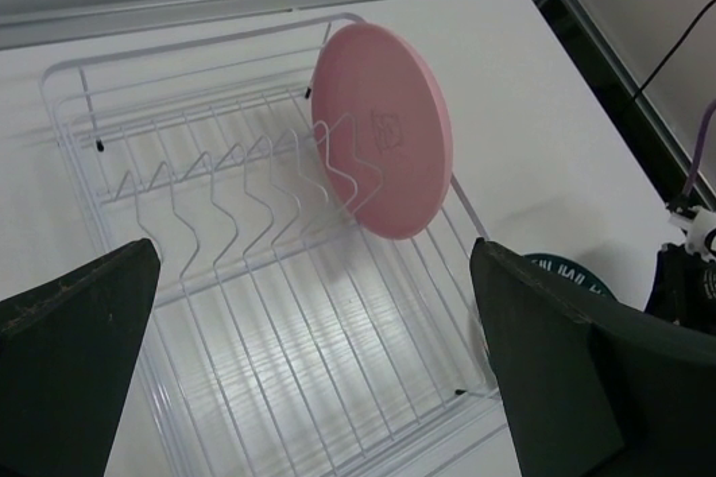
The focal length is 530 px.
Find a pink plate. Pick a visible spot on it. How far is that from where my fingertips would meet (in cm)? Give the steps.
Where the fingertips would meet: pixel (311, 251), depth ≈ 14.9 cm
Pink plate: pixel (376, 93), depth ≈ 47.4 cm
Forward = object depth - fingertip depth = 47.4 - 14.9 = 32.5 cm
Right of the fingertips ≈ 4.4 cm
Down from the fingertips ≈ -10.0 cm
Distance = √(forward² + right² + down²) = √(32.5² + 4.4² + (-10.0)²) = 34.3 cm
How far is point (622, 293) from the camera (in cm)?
63.6
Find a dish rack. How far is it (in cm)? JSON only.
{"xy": [313, 359], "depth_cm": 49.1}
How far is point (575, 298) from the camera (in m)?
0.10
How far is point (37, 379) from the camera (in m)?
0.09
